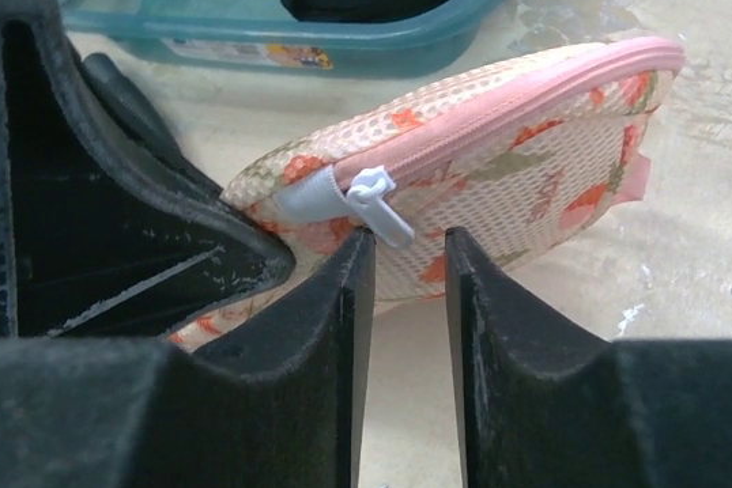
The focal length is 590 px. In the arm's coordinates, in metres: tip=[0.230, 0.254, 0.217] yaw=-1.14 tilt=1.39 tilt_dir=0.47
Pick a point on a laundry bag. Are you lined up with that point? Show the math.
Laundry bag: pixel (498, 155)
Where the gripper would land if it went straight down: (408, 238)
Gap right in the picture ≈ 0.025 m
Gap up in the picture ≈ 0.014 m
Picture right, in the arm's axes = (cos(yaw), sin(yaw)) = (cos(-1.14), sin(-1.14)) = (0.418, -0.909)
Picture up, in the arm's axes = (-sin(yaw), cos(yaw)) = (0.909, 0.418)
Move = gap right · picture right + gap up · picture up = 0.025 · (0.418, -0.909) + 0.014 · (0.909, 0.418) = (0.023, -0.017) m
Goal = tip + move = (0.230, 0.254) + (0.023, -0.017) = (0.253, 0.237) m
Distance to move = √(0.023² + (-0.017)²) = 0.029 m
Lined up (within 0.02 m)? 0.029 ≥ 0.02, so no
